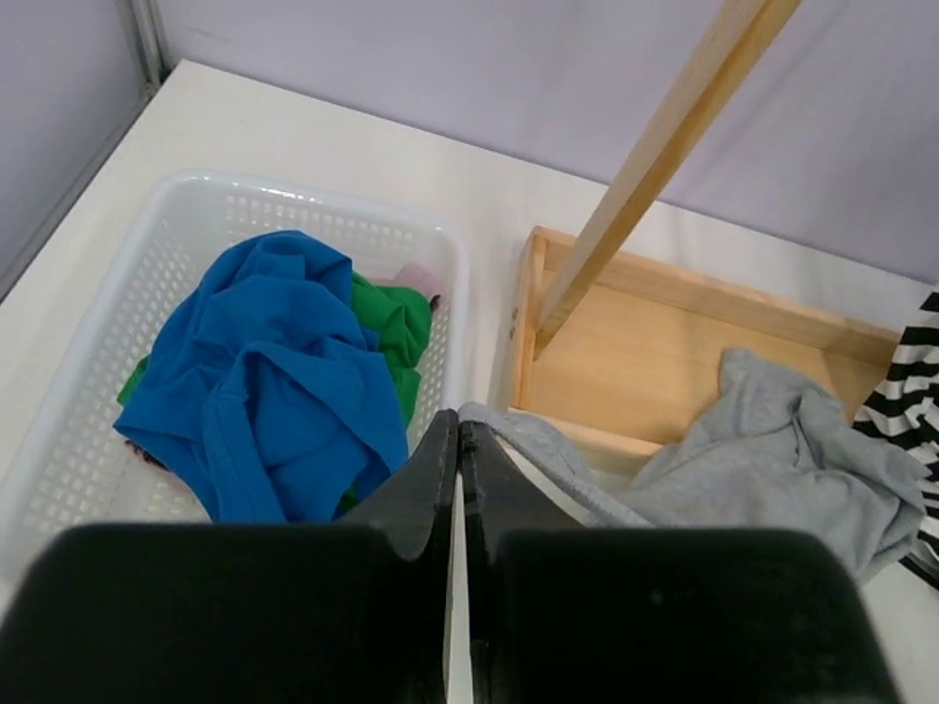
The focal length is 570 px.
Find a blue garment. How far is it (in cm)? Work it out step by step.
Position in the image: (266, 402)
Endpoints: (192, 488), (353, 314)
Size in pixels = √((353 - 192)² + (488 - 314)²) = 237 px
True size ≈ 16.1 cm
Depth = focal length × true size / size in pixels = 570 × 16.1 / 237 = 38.7 cm
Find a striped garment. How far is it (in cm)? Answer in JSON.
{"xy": [898, 414], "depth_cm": 58.5}
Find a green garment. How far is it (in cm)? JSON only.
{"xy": [392, 311], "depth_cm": 44.8}
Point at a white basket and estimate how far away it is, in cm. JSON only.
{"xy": [74, 475], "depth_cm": 37.0}
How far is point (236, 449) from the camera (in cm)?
35.2
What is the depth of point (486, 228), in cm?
66.3
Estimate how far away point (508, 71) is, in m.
0.641
